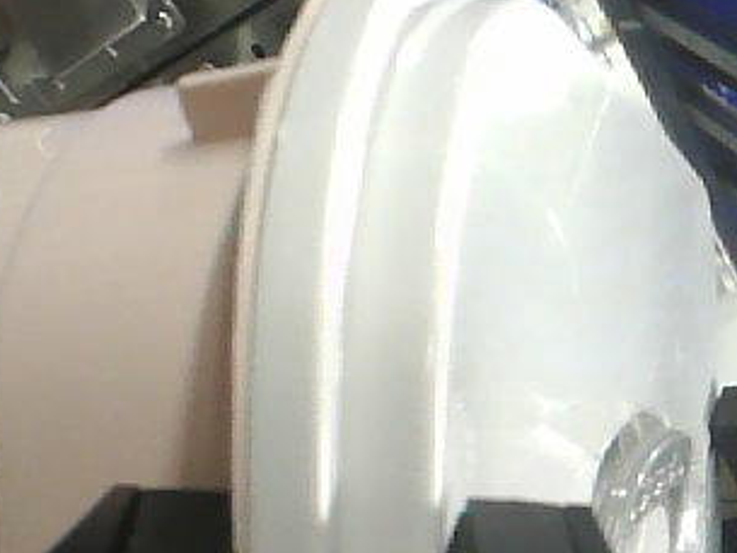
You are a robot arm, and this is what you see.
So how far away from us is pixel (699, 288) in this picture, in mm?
196 mm.
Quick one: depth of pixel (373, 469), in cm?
10.1 cm.
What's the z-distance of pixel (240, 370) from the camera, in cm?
10.0 cm.
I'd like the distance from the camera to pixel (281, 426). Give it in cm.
9.8 cm.
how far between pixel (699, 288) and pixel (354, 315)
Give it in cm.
10.8 cm.
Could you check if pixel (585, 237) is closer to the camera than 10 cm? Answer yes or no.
No.
